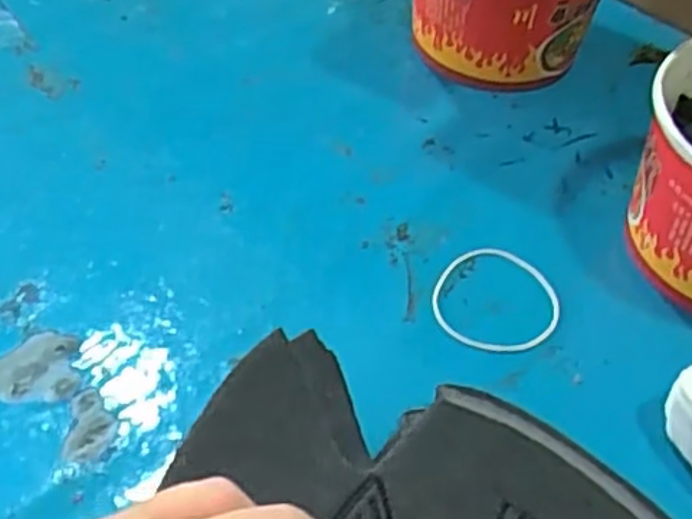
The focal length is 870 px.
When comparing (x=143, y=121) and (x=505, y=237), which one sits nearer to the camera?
(x=505, y=237)

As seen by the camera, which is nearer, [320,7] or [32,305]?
[32,305]

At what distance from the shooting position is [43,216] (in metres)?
0.404

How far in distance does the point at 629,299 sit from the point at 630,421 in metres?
0.065

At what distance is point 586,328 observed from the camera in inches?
15.01

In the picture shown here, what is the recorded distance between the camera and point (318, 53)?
502mm

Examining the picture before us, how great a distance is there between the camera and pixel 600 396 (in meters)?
0.359

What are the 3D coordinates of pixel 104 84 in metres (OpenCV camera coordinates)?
(-0.133, -0.096, 0.474)

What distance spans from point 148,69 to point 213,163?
8.8 cm

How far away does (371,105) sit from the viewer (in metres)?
0.473

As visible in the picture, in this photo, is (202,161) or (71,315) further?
(202,161)

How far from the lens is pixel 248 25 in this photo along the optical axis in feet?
1.688

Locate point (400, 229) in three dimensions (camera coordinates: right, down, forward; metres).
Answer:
(0.026, -0.014, 0.411)

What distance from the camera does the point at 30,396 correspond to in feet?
1.108

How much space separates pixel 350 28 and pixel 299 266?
19.3 cm

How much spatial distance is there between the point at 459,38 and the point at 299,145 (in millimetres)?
105

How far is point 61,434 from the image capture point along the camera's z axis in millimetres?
329

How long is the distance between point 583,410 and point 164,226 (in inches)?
8.03

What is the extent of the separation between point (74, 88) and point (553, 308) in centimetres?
28.0

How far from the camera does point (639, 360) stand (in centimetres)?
37.2

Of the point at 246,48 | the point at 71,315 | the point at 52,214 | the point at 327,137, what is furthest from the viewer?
the point at 246,48

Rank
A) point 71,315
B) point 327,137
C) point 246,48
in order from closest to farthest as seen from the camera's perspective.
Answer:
1. point 71,315
2. point 327,137
3. point 246,48

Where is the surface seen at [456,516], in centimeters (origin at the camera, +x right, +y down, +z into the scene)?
(3.2, 7.6, 25.5)
